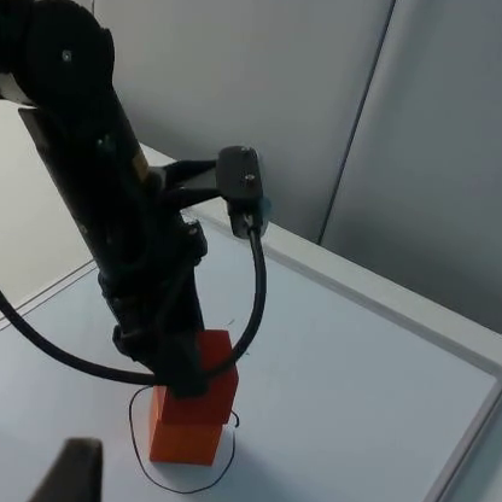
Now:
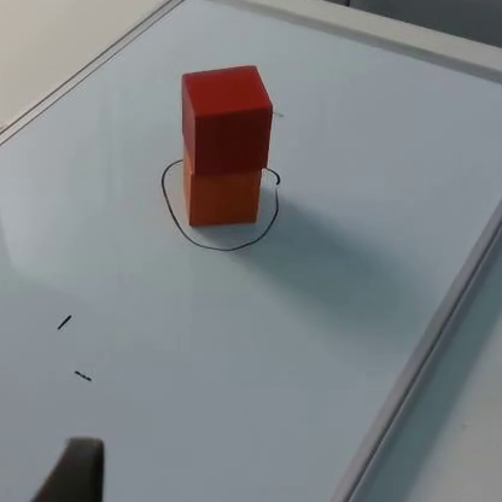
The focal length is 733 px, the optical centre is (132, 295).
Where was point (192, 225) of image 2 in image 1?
[151, 459]
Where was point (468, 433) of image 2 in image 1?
out of view
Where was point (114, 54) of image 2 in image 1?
hidden
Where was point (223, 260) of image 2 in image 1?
out of view
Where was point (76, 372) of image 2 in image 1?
out of view
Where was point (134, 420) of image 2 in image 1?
out of view
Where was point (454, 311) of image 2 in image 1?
out of view
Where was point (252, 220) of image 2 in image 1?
[209, 463]
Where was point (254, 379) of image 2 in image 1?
out of view
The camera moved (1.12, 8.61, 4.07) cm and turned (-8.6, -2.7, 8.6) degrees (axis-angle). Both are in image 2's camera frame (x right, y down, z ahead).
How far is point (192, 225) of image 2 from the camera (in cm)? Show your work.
In image 1: (151, 459)
Lens distortion: small
Corrected for the turn = (151, 459) rotated by (8.6, 2.7, -8.6) degrees = (201, 340)
Shift in y = 340 − 225 = 115 px
Pixels from centre = 340 − 295 = 45 px
Depth = (focal length × move down − pixels from centre × move ahead) ÷ shift = (733 × 8.61 − 45 × 4.07) ÷ 115 = (6311.13 − 183.15) ÷ 115 = 6127.98 ÷ 115 = 53.3 cm
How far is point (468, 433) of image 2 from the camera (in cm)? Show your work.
In image 1: out of view, so can't triangulate
Depth by eye ≈ 42.2 cm
